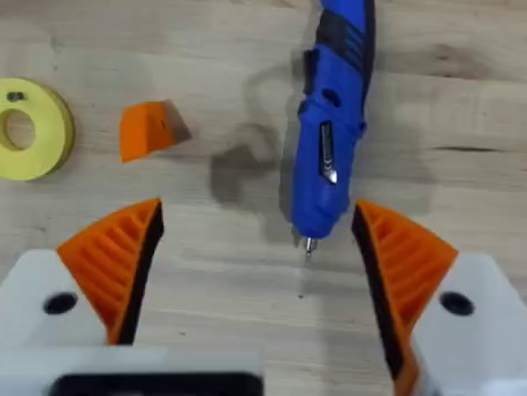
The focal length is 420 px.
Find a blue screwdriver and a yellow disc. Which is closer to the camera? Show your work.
Blue screwdriver: pixel (340, 58), depth: about 32.2 cm
Yellow disc: pixel (15, 164), depth: about 37.2 cm
Compare the depths: 32.2 < 37.2
Closer: blue screwdriver
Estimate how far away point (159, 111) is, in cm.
35.3
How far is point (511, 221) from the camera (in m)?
0.378
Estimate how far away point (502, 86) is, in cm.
35.7
